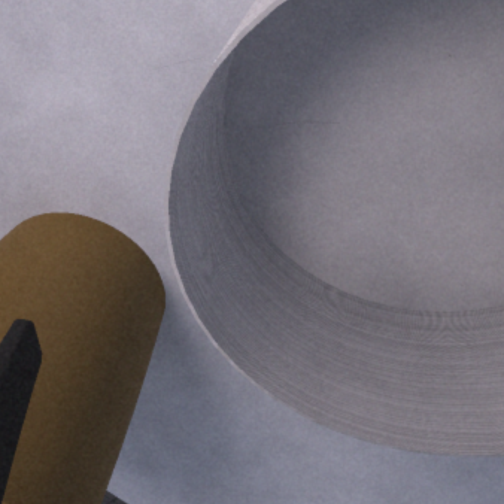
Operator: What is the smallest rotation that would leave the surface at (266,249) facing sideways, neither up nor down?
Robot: 0°
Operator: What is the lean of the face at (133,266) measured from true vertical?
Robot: 5°
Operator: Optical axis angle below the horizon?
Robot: 53°
